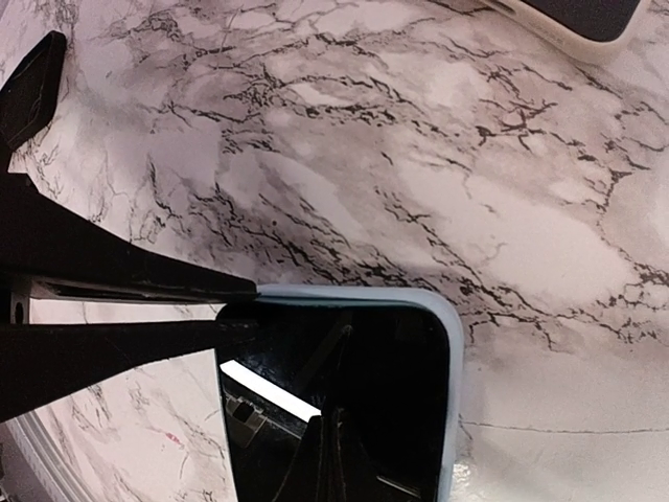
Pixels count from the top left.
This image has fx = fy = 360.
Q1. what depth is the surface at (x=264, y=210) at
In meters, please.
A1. It's 0.119 m away.

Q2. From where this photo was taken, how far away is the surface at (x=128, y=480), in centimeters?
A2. It's about 16.4 cm away.

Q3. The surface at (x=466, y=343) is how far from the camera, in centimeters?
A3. Roughly 9.5 cm from the viewpoint.

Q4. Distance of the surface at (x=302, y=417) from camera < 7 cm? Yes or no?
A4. no

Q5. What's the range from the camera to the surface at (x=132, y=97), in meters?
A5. It's about 0.147 m away.

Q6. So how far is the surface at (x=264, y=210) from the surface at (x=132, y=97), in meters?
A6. Around 0.099 m.

